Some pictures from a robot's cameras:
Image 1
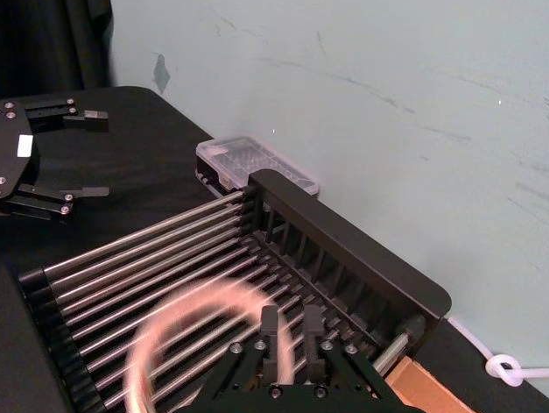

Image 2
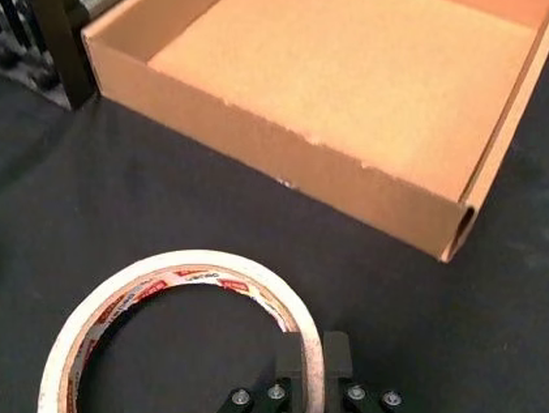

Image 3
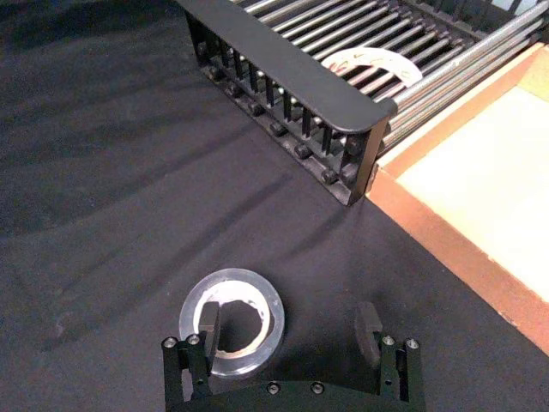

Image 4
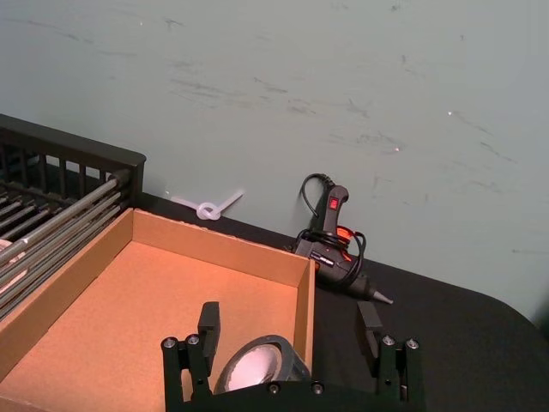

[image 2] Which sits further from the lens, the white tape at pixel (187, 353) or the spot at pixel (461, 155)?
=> The spot at pixel (461, 155).
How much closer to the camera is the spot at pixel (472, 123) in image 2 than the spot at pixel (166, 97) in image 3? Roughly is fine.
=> 0.06 metres.
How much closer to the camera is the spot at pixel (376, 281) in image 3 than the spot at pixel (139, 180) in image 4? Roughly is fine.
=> 0.13 metres.
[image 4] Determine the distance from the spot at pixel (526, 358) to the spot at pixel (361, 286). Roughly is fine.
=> 0.19 metres.
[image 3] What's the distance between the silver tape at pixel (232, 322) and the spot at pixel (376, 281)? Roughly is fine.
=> 0.09 metres.
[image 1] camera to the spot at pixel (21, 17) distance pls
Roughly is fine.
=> 0.75 metres.
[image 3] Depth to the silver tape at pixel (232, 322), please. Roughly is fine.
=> 0.21 metres.
